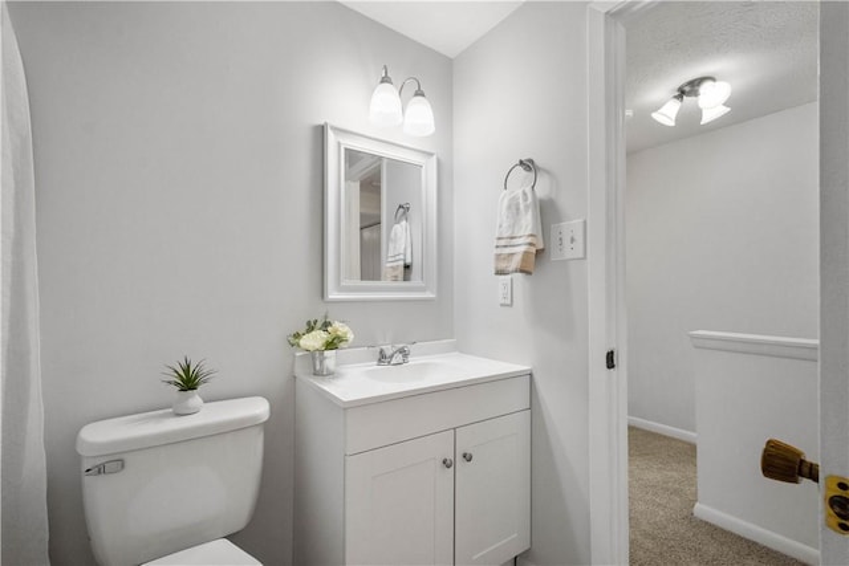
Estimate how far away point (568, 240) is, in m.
1.431
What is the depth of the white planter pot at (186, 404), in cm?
117.9
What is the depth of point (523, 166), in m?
1.577
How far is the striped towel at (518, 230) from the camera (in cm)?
152.7
